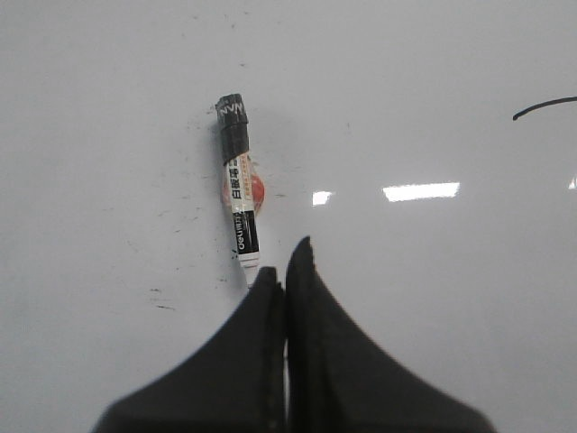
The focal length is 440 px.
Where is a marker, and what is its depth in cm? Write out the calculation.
Location: (241, 179)
Edge pixels: (223, 191), (263, 188)
Size in pixels = sqrt((263 - 223)**2 + (191 - 188)**2) = 40 px
True size ~ 2.9 cm
Distance = focal length * true size / size in pixels = 440 * 2.9 / 40 = 31.9 cm
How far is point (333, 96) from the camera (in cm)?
33.5
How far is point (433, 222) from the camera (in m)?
0.33
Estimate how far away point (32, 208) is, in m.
0.33
